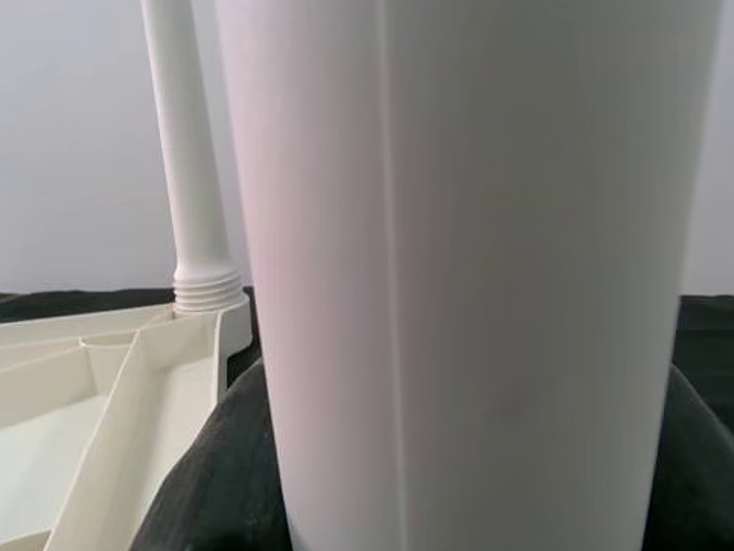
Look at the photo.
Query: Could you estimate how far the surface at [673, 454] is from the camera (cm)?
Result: From the viewpoint of this photo, the surface at [673, 454] is 6.1 cm away.
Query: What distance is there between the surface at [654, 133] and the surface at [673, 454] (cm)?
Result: The distance from the surface at [654, 133] to the surface at [673, 454] is 3.2 cm.
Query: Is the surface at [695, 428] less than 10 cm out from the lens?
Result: Yes.
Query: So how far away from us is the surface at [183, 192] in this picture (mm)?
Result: The estimated depth of the surface at [183, 192] from the camera is 442 mm.
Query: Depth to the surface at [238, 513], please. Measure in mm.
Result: From the viewpoint of this photo, the surface at [238, 513] is 56 mm away.
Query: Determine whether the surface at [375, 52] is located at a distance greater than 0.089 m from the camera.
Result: No.
